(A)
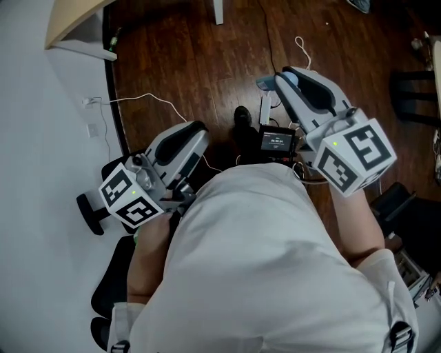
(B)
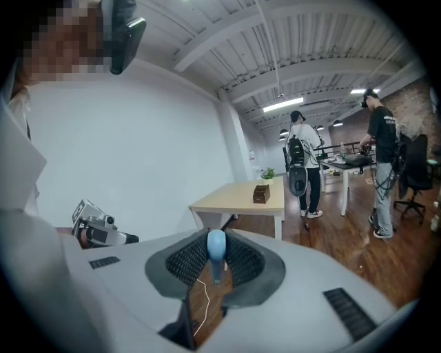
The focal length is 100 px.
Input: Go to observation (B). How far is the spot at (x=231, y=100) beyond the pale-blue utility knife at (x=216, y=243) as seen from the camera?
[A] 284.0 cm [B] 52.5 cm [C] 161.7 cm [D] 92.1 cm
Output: C
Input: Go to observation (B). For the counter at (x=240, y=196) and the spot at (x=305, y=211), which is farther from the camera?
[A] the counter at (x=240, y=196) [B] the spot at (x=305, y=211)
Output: B
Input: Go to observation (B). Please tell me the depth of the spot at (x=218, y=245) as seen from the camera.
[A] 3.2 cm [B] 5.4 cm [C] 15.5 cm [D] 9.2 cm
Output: D
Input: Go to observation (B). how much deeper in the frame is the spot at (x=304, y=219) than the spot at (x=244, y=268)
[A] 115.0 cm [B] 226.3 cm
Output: A
